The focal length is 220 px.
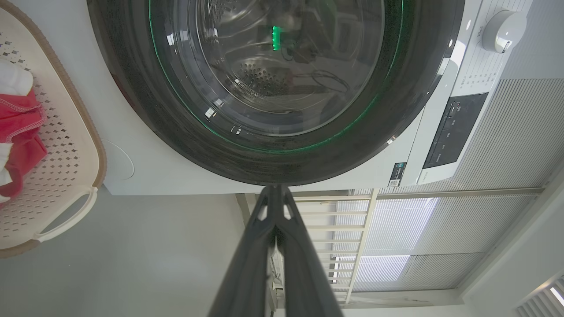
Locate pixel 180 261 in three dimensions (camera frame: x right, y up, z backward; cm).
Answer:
(-41.6, -38.2, -86.5)

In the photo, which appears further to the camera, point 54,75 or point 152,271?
point 152,271

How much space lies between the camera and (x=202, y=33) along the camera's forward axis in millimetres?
327

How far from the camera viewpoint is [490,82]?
314mm

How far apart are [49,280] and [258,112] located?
0.529 meters

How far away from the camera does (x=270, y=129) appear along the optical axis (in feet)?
1.339

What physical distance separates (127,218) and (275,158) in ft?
1.592

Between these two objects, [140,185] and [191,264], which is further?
[191,264]

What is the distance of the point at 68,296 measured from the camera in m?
0.428

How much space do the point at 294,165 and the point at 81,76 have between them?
41.4 centimetres

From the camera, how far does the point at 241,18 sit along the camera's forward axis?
1.039 feet

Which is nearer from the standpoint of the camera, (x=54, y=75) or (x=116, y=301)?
(x=54, y=75)

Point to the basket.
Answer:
(66,176)

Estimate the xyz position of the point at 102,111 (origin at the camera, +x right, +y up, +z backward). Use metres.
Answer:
(-0.340, 0.108, -0.392)

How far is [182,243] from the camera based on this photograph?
87.9 cm

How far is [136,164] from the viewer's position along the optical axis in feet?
1.471

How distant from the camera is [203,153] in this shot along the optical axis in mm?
396

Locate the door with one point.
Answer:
[273,88]

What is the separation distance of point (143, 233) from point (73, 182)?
328 millimetres
